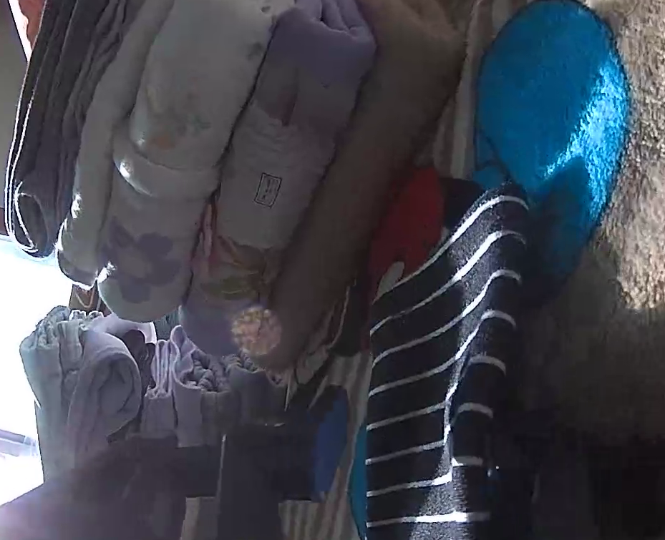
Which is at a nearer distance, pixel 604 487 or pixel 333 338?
pixel 604 487

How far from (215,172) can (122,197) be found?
0.179ft

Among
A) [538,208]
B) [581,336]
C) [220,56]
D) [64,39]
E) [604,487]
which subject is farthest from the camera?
[64,39]

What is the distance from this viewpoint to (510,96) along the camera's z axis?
0.557ft

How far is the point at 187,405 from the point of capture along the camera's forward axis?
364mm

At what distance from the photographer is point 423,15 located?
0.23 m

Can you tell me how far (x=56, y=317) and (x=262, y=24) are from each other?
0.31 metres

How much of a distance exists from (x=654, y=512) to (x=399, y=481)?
92 millimetres

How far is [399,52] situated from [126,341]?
0.29 m

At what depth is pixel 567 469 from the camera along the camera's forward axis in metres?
0.08

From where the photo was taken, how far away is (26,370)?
1.197ft

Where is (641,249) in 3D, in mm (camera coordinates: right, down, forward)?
(66, -5, 101)

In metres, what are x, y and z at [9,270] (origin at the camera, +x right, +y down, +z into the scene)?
(-1.131, -0.004, 1.614)

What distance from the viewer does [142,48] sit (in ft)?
0.77

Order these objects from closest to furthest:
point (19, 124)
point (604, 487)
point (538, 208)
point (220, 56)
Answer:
point (604, 487), point (538, 208), point (220, 56), point (19, 124)

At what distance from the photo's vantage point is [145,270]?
0.943ft

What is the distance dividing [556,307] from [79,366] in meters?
0.34

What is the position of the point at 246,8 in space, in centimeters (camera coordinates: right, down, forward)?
(-4.0, -11.1, 20.7)

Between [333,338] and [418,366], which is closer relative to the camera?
[418,366]

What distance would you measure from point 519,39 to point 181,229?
18.7 cm

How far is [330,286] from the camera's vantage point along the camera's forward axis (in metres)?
0.30

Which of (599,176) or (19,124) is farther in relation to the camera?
(19,124)

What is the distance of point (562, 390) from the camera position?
115 millimetres
